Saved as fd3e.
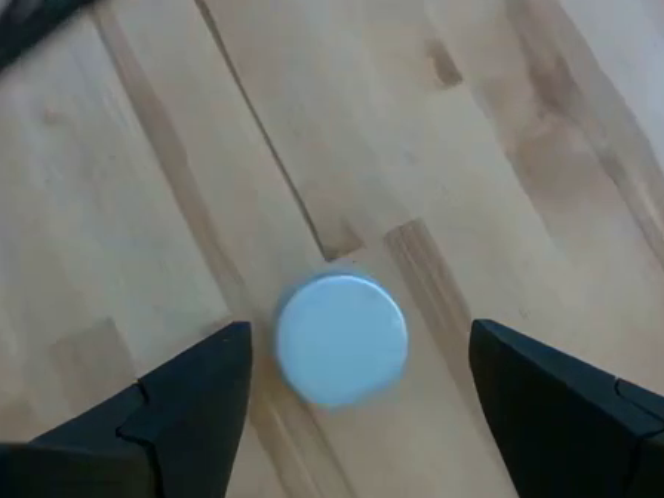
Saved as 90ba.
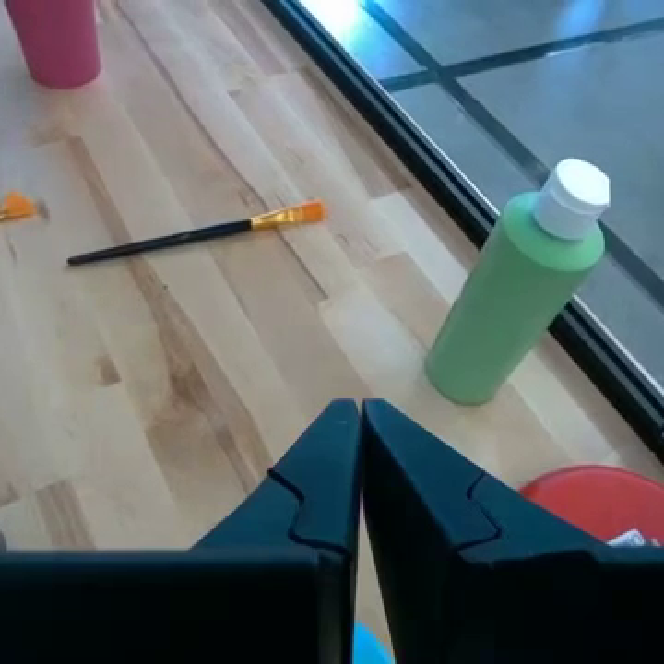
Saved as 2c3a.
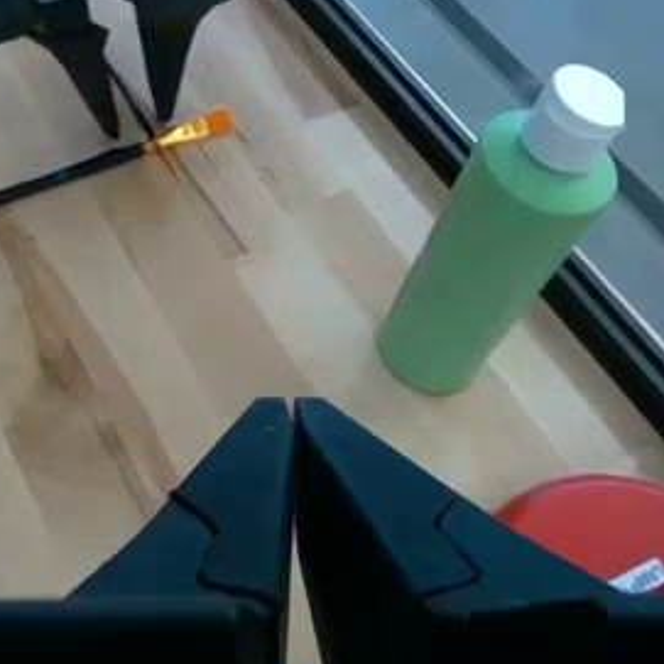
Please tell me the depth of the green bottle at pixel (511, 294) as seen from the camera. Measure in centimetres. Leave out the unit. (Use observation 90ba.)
29
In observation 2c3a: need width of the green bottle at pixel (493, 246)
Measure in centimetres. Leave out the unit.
5
